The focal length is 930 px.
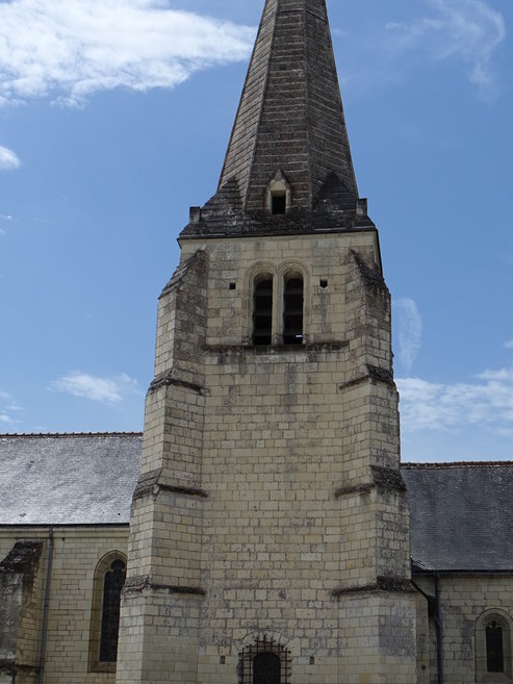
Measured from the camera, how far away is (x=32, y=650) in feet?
71.2

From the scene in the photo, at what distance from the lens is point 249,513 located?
60.0 ft

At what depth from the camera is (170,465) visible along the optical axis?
18292 mm

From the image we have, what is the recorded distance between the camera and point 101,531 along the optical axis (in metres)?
22.6

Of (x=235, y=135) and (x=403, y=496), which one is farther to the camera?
(x=235, y=135)

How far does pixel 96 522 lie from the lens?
22703 millimetres

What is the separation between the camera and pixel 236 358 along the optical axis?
64.4 feet

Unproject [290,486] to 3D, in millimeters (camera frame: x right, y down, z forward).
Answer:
(683, 2881, 18400)

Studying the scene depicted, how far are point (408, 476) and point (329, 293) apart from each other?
745cm

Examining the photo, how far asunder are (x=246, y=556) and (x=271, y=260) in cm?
642

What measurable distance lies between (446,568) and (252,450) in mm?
6087

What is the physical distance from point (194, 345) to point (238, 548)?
436 cm

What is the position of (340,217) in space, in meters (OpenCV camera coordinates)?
(1.85, -2.71, 20.63)

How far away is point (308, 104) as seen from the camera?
2246cm

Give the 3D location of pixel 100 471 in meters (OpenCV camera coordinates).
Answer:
(-4.17, 3.46, 25.02)

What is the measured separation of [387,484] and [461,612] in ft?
18.8

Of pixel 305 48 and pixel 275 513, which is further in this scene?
pixel 305 48

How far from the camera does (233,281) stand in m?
20.4

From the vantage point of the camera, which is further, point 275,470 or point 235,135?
point 235,135

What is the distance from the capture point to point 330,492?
1819 cm

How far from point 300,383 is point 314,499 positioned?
8.04 ft
